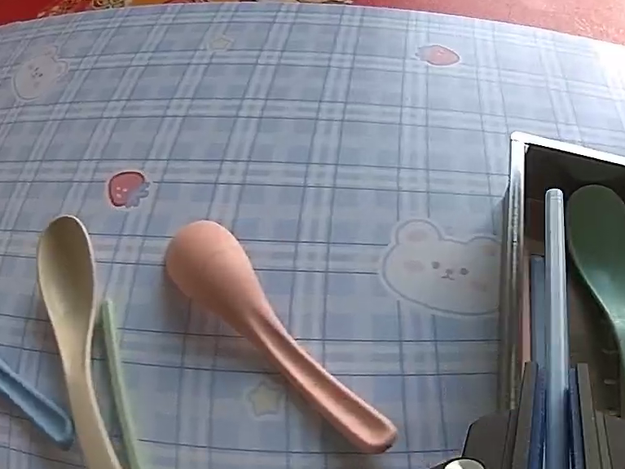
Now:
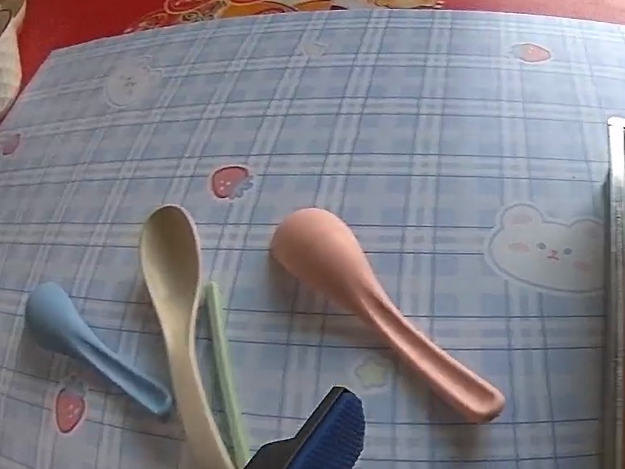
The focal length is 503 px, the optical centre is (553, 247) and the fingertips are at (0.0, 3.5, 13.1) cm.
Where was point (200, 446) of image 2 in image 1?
out of view
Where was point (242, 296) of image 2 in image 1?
[137, 314]
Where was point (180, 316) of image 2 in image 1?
[76, 337]
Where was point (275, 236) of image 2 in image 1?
[168, 251]
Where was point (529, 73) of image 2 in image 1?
[435, 77]
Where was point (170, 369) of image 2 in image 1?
[68, 393]
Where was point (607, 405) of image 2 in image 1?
[501, 434]
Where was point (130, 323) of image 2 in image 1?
[31, 341]
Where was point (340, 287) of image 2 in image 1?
[230, 308]
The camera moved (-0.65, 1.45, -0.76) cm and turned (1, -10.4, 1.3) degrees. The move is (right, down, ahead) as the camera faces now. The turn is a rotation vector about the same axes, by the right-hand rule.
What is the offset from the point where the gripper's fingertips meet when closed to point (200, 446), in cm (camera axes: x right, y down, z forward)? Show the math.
Same point in image 1: out of view, so can't triangulate
Depth by eye ≈ 15.3 cm
Right of the camera ≈ -14.1 cm
Down from the camera ≈ 8.0 cm
Offset = (right, down, depth) - fingertips = (-14.1, 8.0, 15.3) - (0.0, 3.5, 13.1) = (-14.1, 4.5, 2.2) cm
Between the fingers? no
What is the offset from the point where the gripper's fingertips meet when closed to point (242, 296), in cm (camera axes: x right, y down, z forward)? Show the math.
Same point in image 1: (137, 314)
Lens distortion: too large to triangulate
Depth by eye ≈ 20.9 cm
Right of the camera ≈ -15.1 cm
Down from the camera ≈ 2.4 cm
Offset = (right, down, depth) - fingertips = (-15.1, 2.4, 20.9) - (0.0, 3.5, 13.1) = (-15.1, -1.1, 7.8) cm
Between the fingers? no
